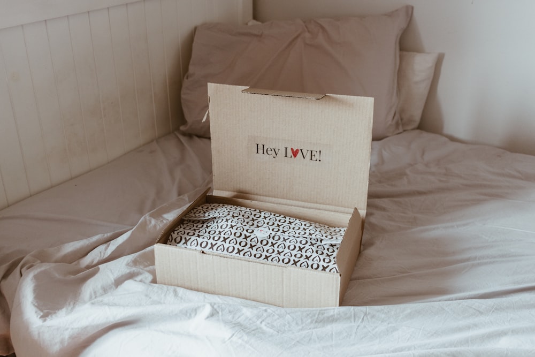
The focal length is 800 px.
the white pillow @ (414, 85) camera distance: 89.7 in
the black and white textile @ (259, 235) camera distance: 60.0 in
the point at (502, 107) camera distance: 88.4 in
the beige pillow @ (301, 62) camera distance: 86.1 in
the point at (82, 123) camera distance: 77.6 in
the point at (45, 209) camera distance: 70.5 in
